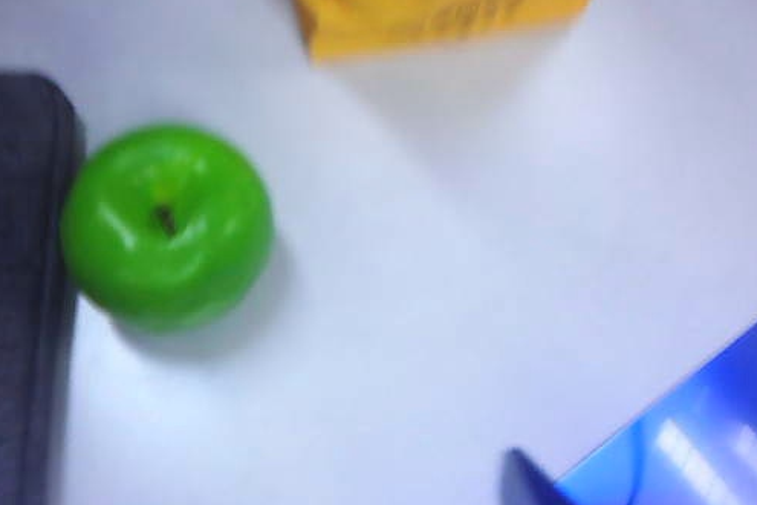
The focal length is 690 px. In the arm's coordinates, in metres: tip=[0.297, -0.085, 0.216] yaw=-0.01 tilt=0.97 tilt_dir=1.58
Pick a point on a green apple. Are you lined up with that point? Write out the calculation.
Green apple: at (167, 227)
Where the gripper would land if lowered vertically: (279, 504)
Offset right in the image ≈ -0.039 m
Offset up in the image ≈ 0.085 m
Image right, in the arm's axes = (cos(yaw), sin(yaw)) = (cos(-0.01), sin(-0.01)) = (1.000, -0.010)
Image up, in the arm's axes = (-sin(yaw), cos(yaw)) = (0.010, 1.000)
Move = offset right × image right + offset up × image up = -0.039 × (1.000, -0.010) + 0.085 × (0.010, 1.000) = (-0.038, 0.085) m
Target = tip + move = (0.297, -0.085) + (-0.038, 0.085) = (0.259, 0.000) m
Distance to move = √((-0.038)² + 0.085²) = 0.093 m
Lined up (within 0.02 m)? 0.093 ≥ 0.02, so no
